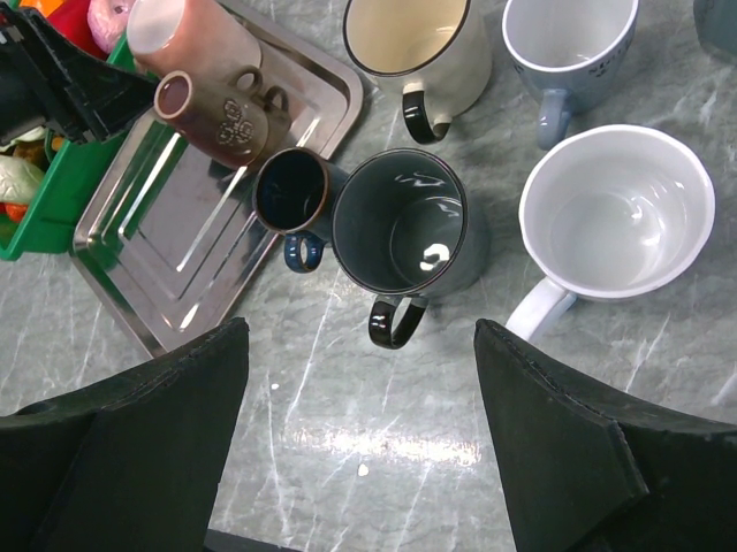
**Question:** From the camera's point of view, is point (554, 21) or point (352, 372) farther away?
**Answer:** point (352, 372)

**Question:** For my depth test, please say which of point (51, 383) and the dark grey mug located at (403, 224) is the farther object.
**Answer:** point (51, 383)

**Question:** Along the viewing direction, how far away is point (213, 63) (centimeters)? No need to be exact. Digits only.
**Answer:** 40

**Question:** What's the camera depth reading for point (232, 115) (centimeters)? No need to be exact. Digits only.
**Answer:** 38

**Question:** Work out how far point (624, 102) is from the camera's viewpoint. In centimeters, please. No need to be exact. Digits only.
**Answer:** 31

**Question:** Give me the depth of point (582, 452). In centimeters, please. No need to be exact. Digits only.
**Answer:** 7

**Question:** Now find how far point (624, 102) is from the dark grey mug located at (403, 224). In centimeters, please. No need to be exact. Digits only.
**Answer:** 18

